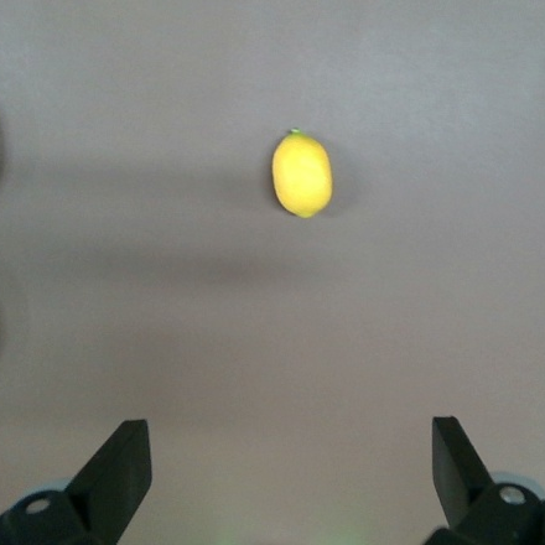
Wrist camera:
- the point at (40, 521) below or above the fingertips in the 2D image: below
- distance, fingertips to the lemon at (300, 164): 35.2 centimetres
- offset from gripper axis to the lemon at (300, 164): 1.0 centimetres to the left / 10.8 centimetres up
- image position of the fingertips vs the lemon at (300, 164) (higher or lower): lower
